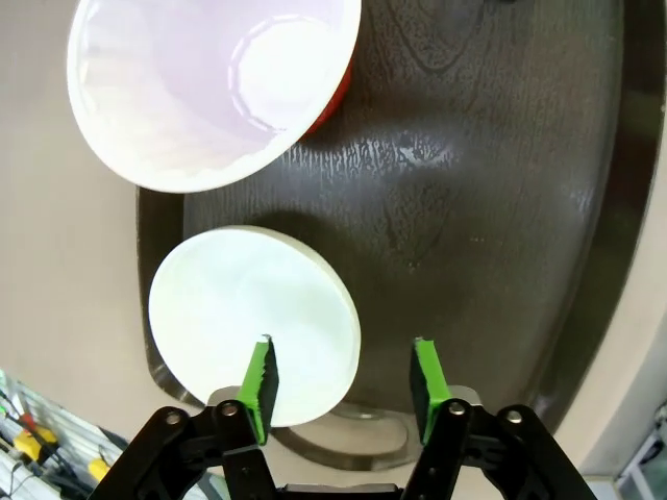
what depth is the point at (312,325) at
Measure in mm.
182mm, roughly.

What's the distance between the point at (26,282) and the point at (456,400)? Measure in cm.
Roughly 37.4cm.

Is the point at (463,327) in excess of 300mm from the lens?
no

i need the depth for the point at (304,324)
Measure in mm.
I'd say 183mm.

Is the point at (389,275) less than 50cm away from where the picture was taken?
yes

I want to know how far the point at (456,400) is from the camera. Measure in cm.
About 10.0cm.

